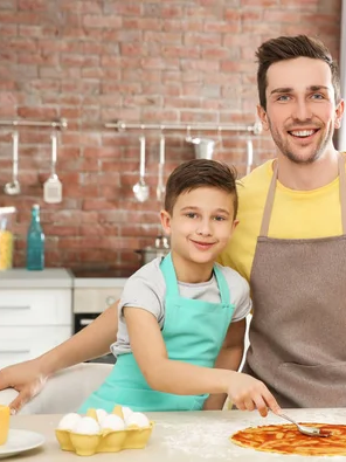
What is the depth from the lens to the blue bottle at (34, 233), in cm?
442.2
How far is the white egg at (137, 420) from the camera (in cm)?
155.2
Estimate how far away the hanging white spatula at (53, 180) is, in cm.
452.7
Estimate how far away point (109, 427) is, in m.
1.529
